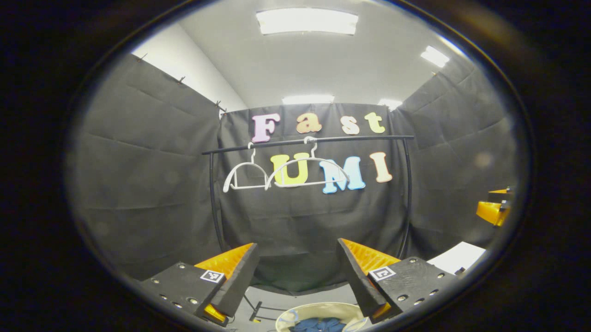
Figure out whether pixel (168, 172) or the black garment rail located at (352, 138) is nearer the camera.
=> the black garment rail located at (352, 138)
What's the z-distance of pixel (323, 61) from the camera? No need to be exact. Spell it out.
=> sixty-three inches
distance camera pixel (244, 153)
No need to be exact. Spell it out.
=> fifty inches
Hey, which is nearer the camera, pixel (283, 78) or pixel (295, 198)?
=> pixel (295, 198)
